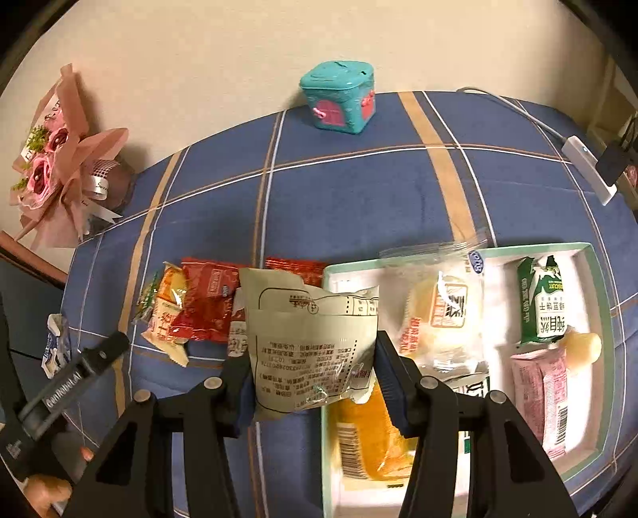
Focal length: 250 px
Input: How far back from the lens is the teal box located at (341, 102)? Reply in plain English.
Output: Approximately 9.3 in.
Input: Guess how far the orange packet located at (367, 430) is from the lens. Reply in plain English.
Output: Roughly 5.4 in from the viewpoint.
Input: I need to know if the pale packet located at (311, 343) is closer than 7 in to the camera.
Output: yes
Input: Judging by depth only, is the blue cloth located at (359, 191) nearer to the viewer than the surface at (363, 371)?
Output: no
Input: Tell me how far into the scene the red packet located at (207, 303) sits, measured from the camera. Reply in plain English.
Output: It's roughly 8.0 in from the lens.
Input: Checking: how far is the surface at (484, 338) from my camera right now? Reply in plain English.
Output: The camera is 6.5 in from the surface at (484, 338).
